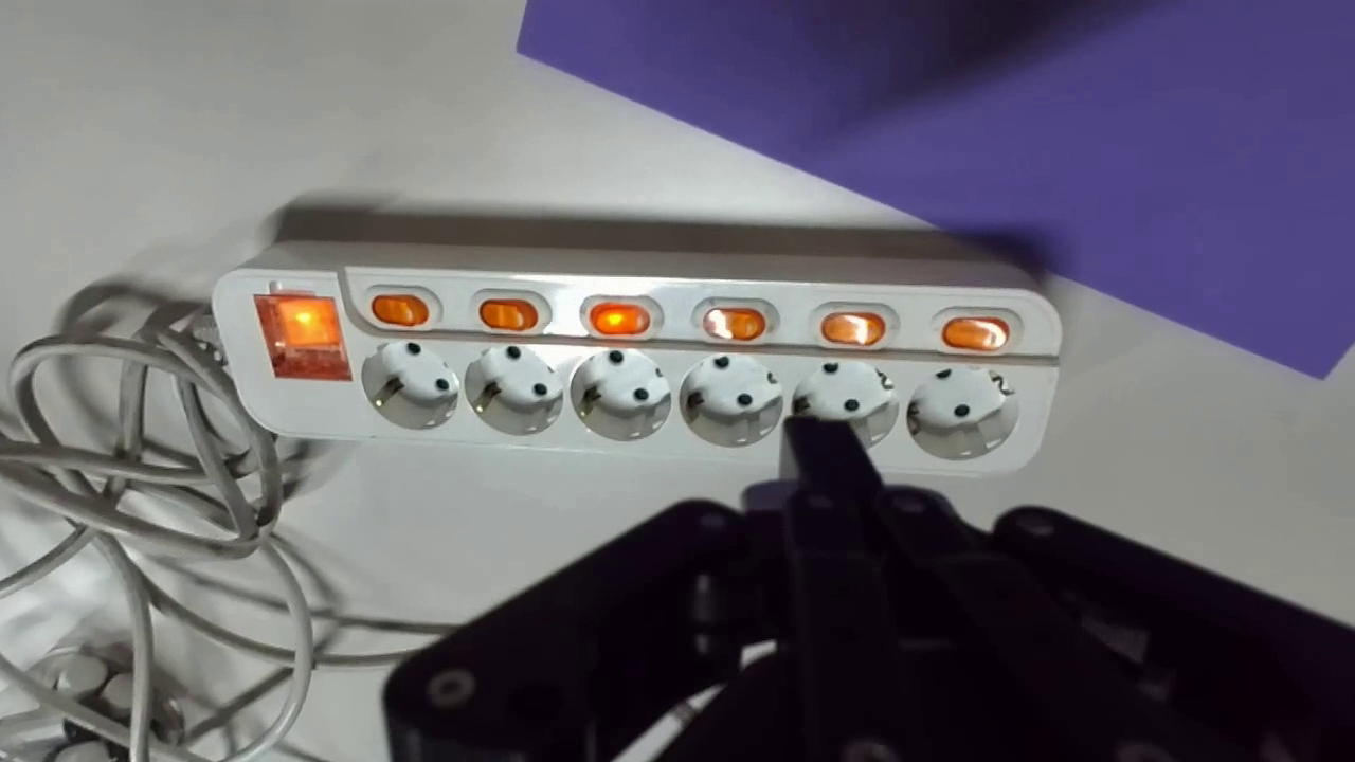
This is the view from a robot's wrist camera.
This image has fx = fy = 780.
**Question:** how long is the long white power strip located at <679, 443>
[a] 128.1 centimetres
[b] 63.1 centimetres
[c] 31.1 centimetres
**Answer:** c

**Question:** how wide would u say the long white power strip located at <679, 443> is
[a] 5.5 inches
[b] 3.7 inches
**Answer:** b

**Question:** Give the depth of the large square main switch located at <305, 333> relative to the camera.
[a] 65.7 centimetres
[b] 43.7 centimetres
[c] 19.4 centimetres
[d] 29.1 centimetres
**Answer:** d

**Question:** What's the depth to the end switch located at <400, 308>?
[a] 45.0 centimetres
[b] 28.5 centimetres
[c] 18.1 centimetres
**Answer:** b

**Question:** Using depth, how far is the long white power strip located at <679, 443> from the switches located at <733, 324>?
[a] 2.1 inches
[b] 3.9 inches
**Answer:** a

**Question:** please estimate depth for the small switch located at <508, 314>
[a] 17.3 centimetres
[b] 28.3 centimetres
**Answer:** b

